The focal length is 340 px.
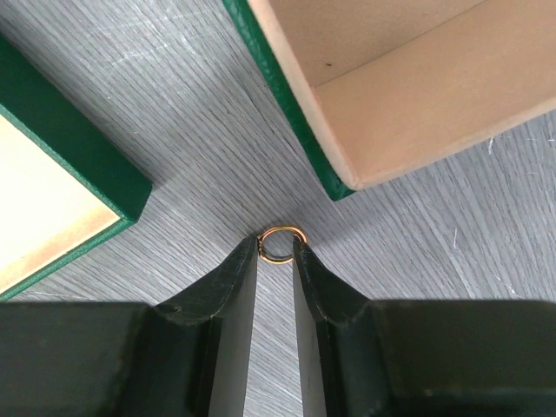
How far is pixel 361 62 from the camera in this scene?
0.104m

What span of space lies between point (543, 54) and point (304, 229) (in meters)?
0.100

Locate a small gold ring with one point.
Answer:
(281,229)

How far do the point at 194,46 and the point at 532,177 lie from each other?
0.140m

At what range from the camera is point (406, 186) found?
137 millimetres

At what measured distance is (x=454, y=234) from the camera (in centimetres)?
15.4

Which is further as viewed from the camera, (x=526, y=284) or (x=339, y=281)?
(x=526, y=284)

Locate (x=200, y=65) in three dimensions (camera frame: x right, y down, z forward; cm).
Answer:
(-2.5, -4.5, 10.6)

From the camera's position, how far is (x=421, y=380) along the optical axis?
0.030m

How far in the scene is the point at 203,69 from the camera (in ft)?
0.350

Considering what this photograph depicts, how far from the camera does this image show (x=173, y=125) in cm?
11.6

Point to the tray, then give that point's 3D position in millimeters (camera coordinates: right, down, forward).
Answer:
[78,148], at (-62, -18, 104)

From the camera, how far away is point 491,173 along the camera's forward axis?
0.136 metres

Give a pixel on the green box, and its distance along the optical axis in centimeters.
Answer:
[287, 95], 5.6 centimeters

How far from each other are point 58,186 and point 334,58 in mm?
107

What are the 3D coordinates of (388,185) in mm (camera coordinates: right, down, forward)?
(44, -9, 136)

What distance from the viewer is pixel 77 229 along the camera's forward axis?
12.6 cm

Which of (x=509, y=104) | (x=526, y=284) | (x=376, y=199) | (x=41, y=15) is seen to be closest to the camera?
(x=509, y=104)

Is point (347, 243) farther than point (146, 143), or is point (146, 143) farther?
point (347, 243)

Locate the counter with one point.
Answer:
[174,87]

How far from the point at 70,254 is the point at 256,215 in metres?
0.069
